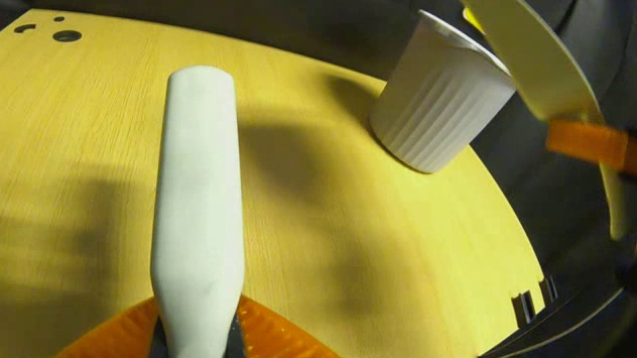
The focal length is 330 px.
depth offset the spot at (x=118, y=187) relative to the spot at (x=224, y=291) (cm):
16.0
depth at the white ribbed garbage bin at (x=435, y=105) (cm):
49.2
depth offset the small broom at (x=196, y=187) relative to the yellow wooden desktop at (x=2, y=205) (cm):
-6.5
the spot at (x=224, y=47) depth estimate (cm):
56.9
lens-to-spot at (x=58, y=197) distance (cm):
22.1
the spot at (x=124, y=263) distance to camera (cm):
22.2
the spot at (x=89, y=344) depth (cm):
7.8
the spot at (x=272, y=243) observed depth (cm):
31.7
